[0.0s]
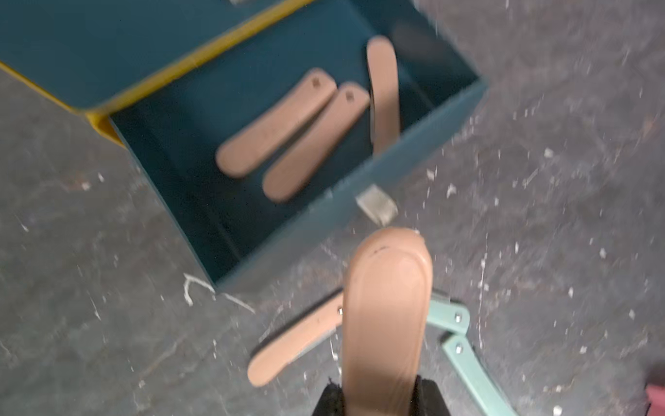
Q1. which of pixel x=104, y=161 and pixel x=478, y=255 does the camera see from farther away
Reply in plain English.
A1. Given pixel x=104, y=161 and pixel x=478, y=255, the farther one from the lens is pixel x=104, y=161.

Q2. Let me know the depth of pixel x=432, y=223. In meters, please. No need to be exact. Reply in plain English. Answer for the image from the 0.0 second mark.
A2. In camera coordinates, pixel x=432, y=223 has a depth of 0.30 meters.

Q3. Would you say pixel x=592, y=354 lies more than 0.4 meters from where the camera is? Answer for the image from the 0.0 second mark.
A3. nope

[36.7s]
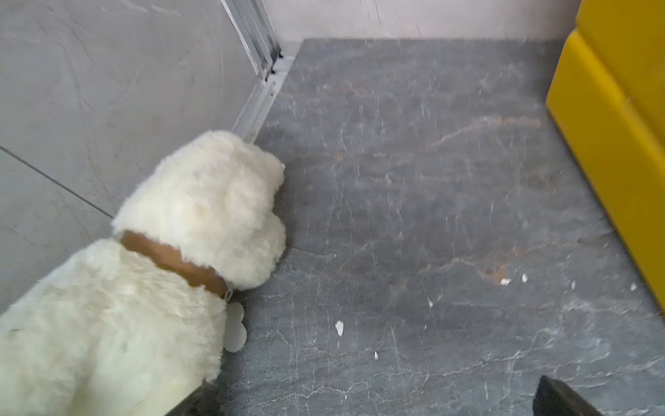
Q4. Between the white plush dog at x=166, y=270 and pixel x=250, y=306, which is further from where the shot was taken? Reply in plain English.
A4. Of pixel x=250, y=306 and the white plush dog at x=166, y=270, the one with the larger depth is pixel x=250, y=306.

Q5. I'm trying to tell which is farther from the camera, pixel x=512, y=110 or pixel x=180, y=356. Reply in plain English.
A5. Of the pair pixel x=512, y=110 and pixel x=180, y=356, the one farther out is pixel x=512, y=110.

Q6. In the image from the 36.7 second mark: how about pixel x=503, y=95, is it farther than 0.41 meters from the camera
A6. nope

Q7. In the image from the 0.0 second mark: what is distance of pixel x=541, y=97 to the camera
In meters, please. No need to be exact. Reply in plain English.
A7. The distance between the lens and pixel x=541, y=97 is 0.32 meters.

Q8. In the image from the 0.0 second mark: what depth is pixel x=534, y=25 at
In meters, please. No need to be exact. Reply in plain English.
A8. The camera is separated from pixel x=534, y=25 by 0.34 meters.

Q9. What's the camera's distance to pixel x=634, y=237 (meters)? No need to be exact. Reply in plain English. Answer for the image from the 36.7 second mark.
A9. The camera sees pixel x=634, y=237 at a depth of 0.20 meters.

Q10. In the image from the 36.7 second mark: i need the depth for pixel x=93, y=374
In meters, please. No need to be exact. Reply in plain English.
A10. The distance between the camera and pixel x=93, y=374 comes out to 0.18 meters.

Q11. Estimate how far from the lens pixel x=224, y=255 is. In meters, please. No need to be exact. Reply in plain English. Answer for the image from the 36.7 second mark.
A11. The depth of pixel x=224, y=255 is 0.22 meters.

